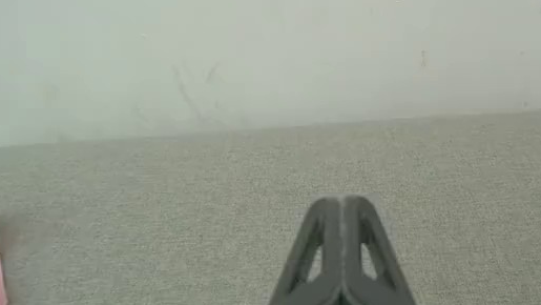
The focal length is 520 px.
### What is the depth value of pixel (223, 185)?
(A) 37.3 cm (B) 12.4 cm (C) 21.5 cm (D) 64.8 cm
(A) 37.3 cm

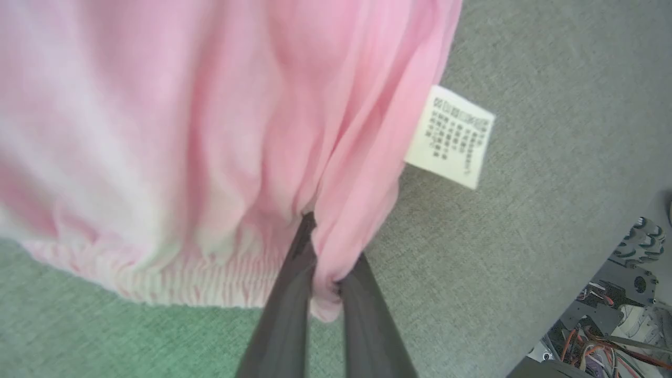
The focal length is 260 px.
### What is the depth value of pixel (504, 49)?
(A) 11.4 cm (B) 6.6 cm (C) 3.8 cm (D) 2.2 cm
(A) 11.4 cm

